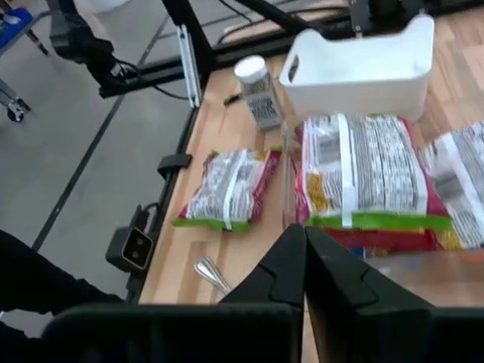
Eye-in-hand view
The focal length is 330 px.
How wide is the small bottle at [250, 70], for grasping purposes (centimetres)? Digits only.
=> 4.6
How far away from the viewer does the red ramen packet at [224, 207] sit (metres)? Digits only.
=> 0.395
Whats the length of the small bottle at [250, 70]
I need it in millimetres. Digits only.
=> 111
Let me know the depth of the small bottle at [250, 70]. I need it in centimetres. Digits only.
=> 44.8
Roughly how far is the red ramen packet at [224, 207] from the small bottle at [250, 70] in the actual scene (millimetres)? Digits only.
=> 193
